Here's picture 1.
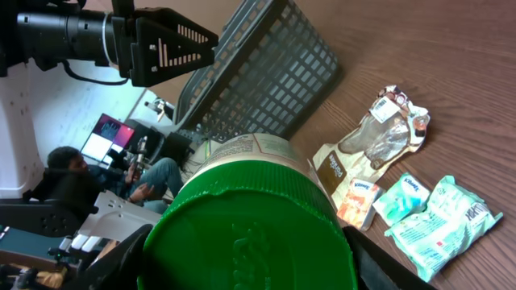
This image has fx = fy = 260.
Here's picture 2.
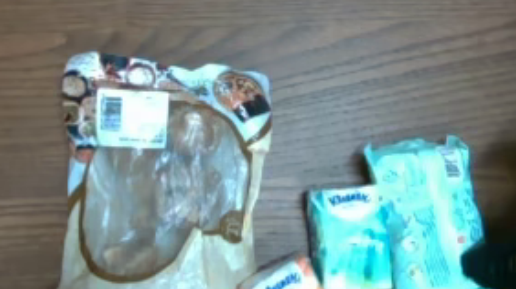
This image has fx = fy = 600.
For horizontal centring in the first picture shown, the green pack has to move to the left.
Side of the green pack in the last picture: right.
